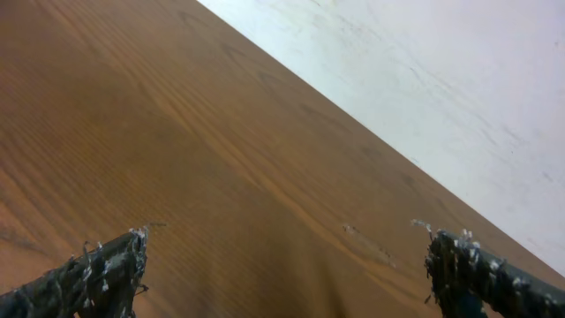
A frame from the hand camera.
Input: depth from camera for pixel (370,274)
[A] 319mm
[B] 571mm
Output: A
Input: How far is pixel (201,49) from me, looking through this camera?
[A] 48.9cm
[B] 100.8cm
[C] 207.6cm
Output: A
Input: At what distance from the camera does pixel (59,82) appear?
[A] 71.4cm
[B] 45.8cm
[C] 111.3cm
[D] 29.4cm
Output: D
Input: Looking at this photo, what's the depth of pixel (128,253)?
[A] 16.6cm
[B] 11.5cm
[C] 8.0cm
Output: C
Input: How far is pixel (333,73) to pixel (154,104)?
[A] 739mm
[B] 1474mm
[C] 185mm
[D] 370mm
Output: D
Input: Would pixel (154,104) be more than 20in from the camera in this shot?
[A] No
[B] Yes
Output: A
